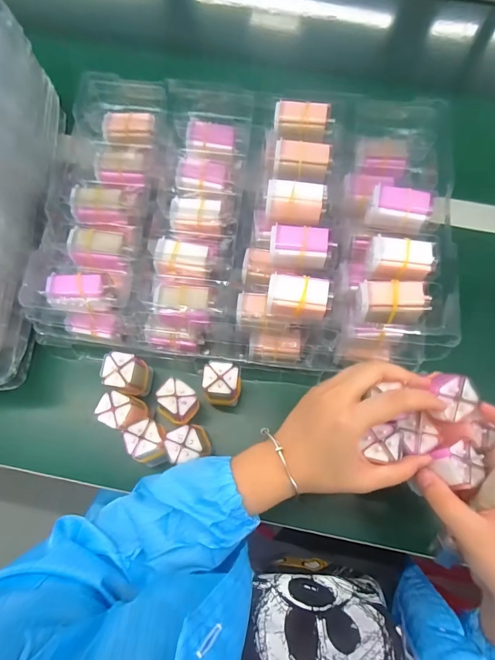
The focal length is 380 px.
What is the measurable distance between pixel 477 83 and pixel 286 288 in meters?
1.227

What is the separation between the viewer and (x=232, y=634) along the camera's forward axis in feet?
0.597

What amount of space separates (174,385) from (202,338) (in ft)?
0.255

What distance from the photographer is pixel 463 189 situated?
0.735 metres

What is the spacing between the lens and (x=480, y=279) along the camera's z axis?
510 millimetres

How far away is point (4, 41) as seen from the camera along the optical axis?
473mm

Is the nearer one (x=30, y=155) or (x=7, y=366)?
(x=7, y=366)

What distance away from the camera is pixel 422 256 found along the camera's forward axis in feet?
1.200

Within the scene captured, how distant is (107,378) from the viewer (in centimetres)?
37.0

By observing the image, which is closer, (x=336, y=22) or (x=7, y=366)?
(x=7, y=366)

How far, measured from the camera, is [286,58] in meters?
2.388

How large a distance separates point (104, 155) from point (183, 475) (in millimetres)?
371

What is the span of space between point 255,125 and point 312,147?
8.1cm

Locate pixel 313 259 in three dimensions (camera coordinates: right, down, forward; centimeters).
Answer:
(6.4, -6.2, 37.8)

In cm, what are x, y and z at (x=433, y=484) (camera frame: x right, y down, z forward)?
(14.6, 12.4, 27.8)

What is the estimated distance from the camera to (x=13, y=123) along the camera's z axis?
46.3cm

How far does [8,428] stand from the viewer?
543 mm

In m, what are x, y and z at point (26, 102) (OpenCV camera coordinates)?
(-0.252, -0.251, 0.479)

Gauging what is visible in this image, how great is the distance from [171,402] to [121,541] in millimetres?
127

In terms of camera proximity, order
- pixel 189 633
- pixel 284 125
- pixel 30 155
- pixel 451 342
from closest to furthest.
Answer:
pixel 189 633 → pixel 451 342 → pixel 284 125 → pixel 30 155

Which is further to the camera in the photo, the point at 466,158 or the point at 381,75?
the point at 381,75

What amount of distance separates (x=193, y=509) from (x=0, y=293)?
0.289 m

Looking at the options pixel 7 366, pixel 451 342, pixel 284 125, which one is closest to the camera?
pixel 451 342
